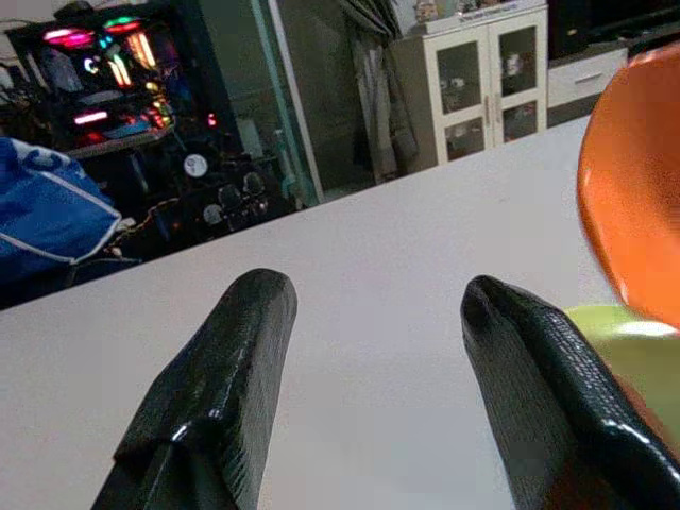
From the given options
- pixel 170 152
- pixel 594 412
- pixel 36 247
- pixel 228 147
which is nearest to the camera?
pixel 594 412

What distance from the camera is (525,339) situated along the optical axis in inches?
2.81

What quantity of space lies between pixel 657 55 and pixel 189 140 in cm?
86.2

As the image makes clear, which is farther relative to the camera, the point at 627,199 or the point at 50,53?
the point at 50,53

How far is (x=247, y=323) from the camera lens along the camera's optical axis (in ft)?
0.245

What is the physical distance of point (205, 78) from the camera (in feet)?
3.474

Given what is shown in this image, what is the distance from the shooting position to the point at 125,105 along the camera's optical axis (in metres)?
1.081

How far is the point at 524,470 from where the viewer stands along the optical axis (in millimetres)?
75

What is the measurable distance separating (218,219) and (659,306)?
86.4cm

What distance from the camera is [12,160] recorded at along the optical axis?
685mm

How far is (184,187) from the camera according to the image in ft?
3.061

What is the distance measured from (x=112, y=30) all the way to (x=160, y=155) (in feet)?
1.199

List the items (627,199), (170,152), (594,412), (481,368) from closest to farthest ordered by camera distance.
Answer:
(594,412), (481,368), (627,199), (170,152)

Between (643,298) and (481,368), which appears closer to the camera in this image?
(481,368)

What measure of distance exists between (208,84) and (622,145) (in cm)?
102.7

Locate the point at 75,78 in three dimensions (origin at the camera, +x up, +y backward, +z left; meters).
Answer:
(0.429, -1.033, 0.649)

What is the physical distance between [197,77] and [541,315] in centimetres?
117.2

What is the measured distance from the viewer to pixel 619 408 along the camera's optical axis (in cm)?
5.8

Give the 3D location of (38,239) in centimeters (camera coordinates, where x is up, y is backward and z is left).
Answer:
(2.3, -66.7, 47.7)

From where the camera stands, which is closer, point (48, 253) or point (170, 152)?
point (48, 253)

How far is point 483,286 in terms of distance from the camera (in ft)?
0.304

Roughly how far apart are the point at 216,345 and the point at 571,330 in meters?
0.058

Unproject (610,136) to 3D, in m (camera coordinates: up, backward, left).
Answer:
(0.068, -0.243, -0.153)
